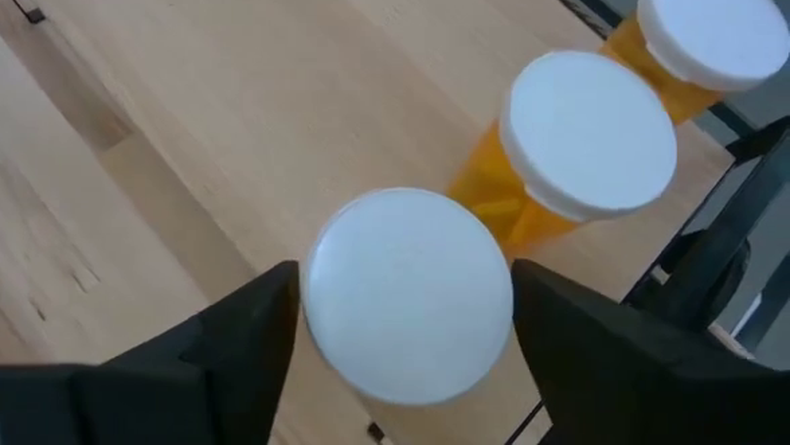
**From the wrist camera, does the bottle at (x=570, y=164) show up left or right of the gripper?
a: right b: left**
a: right

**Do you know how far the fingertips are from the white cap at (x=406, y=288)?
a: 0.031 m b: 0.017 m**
b: 0.017 m

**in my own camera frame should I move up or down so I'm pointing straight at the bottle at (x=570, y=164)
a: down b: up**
b: up

